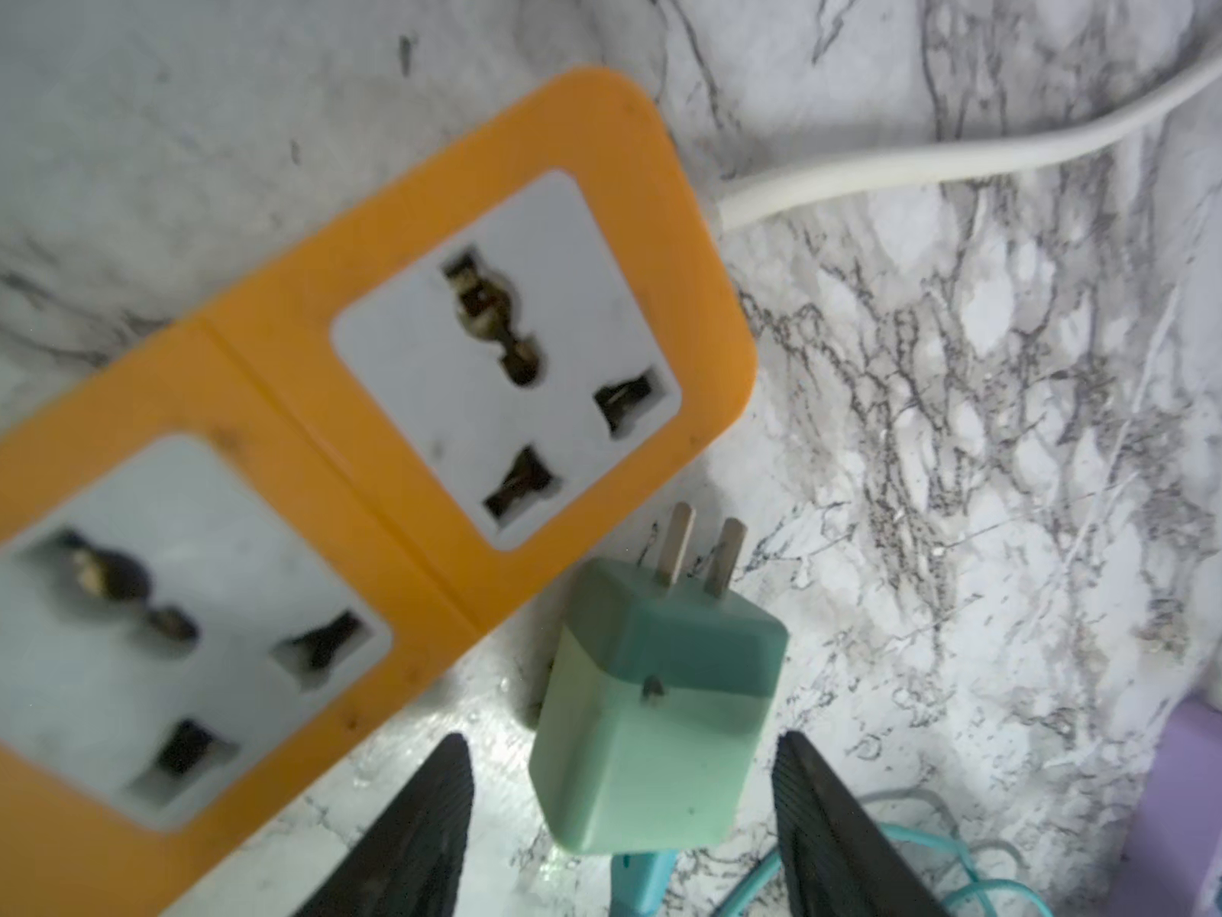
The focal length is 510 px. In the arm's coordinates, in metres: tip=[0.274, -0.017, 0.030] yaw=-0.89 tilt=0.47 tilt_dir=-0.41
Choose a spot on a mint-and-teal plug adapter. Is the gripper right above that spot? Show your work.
Mint-and-teal plug adapter: pixel (657, 716)
Going straight down, the gripper lands at: (613, 757)
Error right in the picture ≈ 0.007 m
Error up in the picture ≈ 0.010 m
Picture right, in the arm's axes = (cos(yaw), sin(yaw)) = (cos(-0.89), sin(-0.89)) = (0.629, -0.777)
Picture up, in the arm's axes = (-sin(yaw), cos(yaw)) = (0.777, 0.629)
Move = error right × picture right + error up × picture up = 0.007 × (0.629, -0.777) + 0.010 × (0.777, 0.629) = (0.012, 0.001) m
Target = tip + move = (0.274, -0.017) + (0.012, 0.001) = (0.286, -0.016) m
Length of the move = √(0.012² + 0.001²) = 0.012 m
Lined up (within 0.02 m)? 0.012 < 0.02, so yes
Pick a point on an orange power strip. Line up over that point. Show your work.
Orange power strip: pixel (308, 445)
Going straight down, the gripper lands at: (613, 757)
Error right in the picture ≈ -0.041 m
Error up in the picture ≈ 0.061 m
Picture right, in the arm's axes = (cos(yaw), sin(yaw)) = (cos(-0.89), sin(-0.89)) = (0.629, -0.777)
Picture up, in the arm's axes = (-sin(yaw), cos(yaw)) = (0.777, 0.629)
Move = error right × picture right + error up × picture up = -0.041 × (0.629, -0.777) + 0.061 × (0.777, 0.629) = (0.022, 0.070) m
Target = tip + move = (0.274, -0.017) + (0.022, 0.070) = (0.296, 0.053) m
Length of the move = √(0.022² + 0.070²) = 0.073 m
Lined up to begin with (within 0.02 m)? 0.073 ≥ 0.02, so no
